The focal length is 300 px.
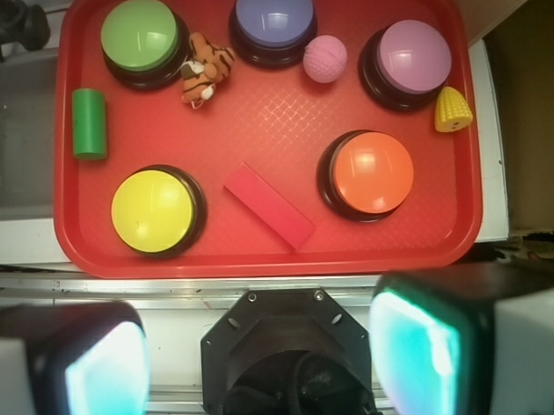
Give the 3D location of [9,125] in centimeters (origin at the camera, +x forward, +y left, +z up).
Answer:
(28.1, 28.2, 8.7)

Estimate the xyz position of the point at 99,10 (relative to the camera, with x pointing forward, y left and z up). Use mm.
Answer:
(284, 183, 205)

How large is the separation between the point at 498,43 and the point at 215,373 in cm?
43.4

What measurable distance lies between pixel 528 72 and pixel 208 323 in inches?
15.74

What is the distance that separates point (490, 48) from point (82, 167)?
17.28 inches

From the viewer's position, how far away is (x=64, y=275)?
276 mm

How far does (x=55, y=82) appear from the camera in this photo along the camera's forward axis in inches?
11.21

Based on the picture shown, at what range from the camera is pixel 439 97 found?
0.953ft

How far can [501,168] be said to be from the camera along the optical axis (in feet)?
1.00

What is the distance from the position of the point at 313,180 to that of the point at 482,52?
0.761ft

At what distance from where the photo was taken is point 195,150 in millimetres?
284

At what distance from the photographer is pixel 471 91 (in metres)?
0.29

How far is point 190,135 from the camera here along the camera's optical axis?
0.932 feet

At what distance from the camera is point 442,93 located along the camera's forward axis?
288 millimetres

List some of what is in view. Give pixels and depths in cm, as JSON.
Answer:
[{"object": "blue-purple dome button", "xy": [274, 17], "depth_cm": 25.9}]
